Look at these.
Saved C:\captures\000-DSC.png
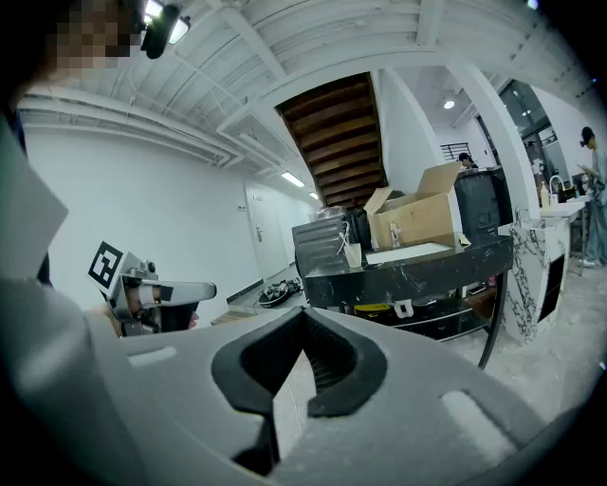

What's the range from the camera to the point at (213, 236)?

Its depth is about 1.89 m.

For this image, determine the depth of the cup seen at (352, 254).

Somewhere near 0.60 m.

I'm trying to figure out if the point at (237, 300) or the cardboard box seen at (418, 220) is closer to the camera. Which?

The cardboard box seen at (418, 220) is nearer the lens.

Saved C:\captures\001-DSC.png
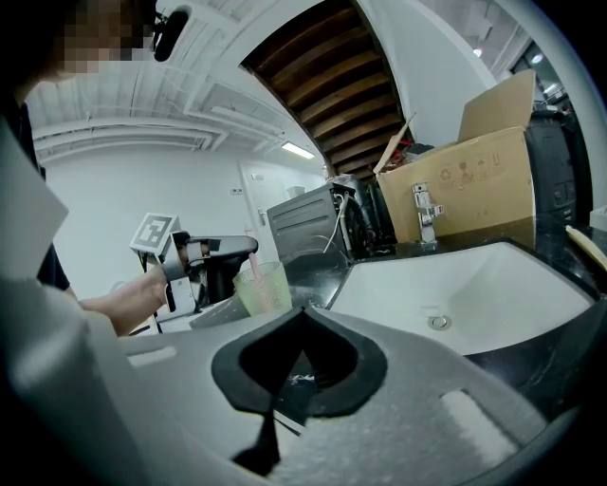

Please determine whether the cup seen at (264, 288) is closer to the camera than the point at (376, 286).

Yep.

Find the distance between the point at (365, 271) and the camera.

Looks like 0.33 m.

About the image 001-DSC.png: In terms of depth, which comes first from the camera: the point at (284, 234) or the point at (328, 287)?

The point at (328, 287) is closer.

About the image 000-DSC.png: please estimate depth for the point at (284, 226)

The camera is 3.73 m from the point at (284, 226).

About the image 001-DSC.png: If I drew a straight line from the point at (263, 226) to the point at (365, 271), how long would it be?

About 2.39 m apart.

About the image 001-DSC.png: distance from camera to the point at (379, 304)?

About 0.20 m from the camera.

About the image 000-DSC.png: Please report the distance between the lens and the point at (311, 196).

It's 4.90 m away.

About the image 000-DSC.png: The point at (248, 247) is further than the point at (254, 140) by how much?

Roughly 0.70 m farther from the camera.

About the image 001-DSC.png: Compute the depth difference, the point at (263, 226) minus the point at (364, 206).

Close to 1.10 m.

